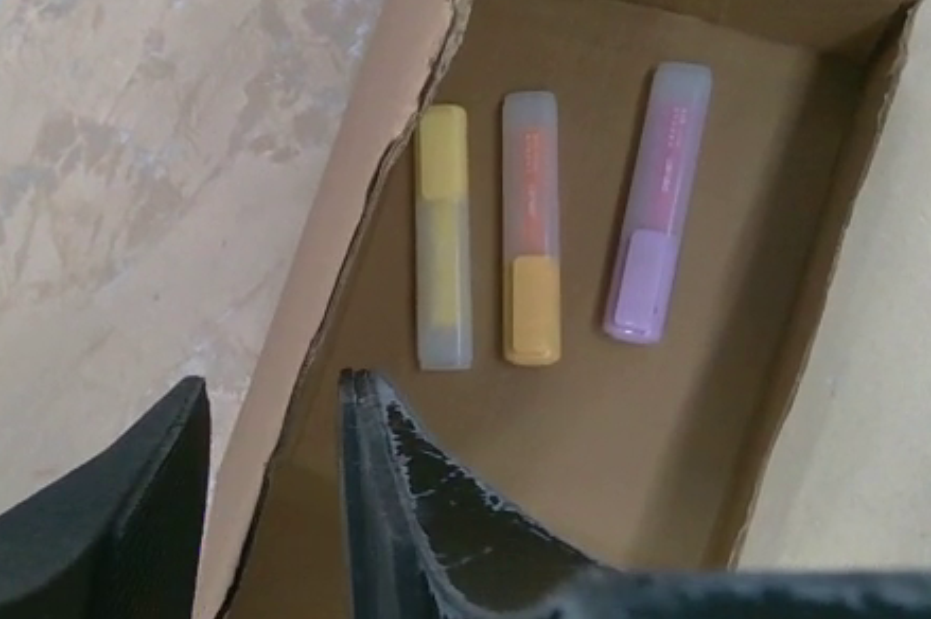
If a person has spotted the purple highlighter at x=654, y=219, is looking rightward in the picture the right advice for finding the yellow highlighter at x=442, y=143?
no
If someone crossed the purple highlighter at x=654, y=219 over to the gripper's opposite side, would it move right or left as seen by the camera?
left
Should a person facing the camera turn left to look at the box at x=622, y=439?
yes
